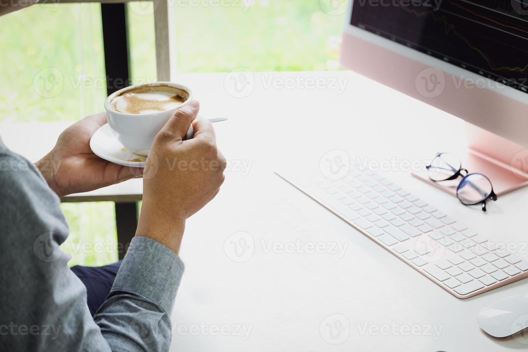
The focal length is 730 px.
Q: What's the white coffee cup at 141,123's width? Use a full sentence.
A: The physical width of the white coffee cup at 141,123 comes out to 102 millimeters.
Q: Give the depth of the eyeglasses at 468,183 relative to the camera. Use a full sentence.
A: The scene depth at the eyeglasses at 468,183 is 998 millimeters.
